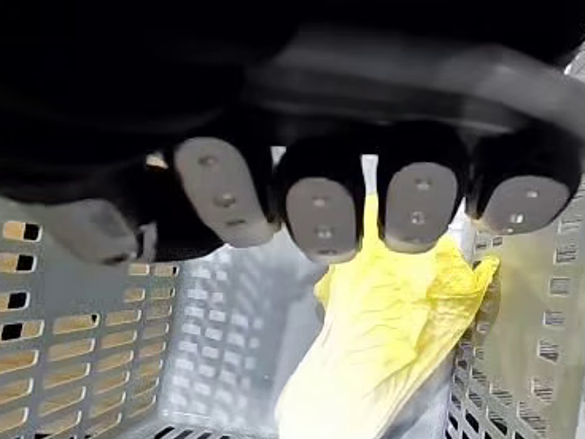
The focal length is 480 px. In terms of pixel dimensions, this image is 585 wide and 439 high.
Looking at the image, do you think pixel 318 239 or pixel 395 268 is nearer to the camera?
pixel 318 239

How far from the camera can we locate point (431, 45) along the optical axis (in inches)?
2.49

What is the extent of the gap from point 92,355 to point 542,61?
268mm

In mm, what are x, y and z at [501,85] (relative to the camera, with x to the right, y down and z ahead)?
(29, -19, 66)

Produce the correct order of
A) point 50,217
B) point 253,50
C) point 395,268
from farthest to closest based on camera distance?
1. point 395,268
2. point 50,217
3. point 253,50

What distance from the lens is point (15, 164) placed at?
0.215 feet

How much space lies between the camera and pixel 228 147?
0.08 meters

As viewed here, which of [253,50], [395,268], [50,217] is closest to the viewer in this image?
[253,50]

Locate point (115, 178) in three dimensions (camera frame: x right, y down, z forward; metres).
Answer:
(-0.028, -0.006, 0.081)

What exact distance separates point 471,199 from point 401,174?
19 mm

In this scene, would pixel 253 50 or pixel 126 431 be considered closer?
pixel 253 50

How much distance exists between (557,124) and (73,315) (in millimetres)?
244

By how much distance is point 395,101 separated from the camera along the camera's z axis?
0.07 meters

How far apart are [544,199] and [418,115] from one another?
0.03 metres

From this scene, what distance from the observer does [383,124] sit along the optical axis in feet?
0.26

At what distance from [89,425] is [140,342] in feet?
0.19

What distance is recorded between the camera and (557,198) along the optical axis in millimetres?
77

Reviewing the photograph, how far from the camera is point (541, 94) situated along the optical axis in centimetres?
6.7

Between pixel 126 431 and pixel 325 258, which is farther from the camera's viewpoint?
pixel 126 431

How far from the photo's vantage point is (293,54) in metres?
0.06

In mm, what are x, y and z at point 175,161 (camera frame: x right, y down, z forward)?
(-18, -9, 80)

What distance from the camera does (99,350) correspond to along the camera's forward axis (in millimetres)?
274
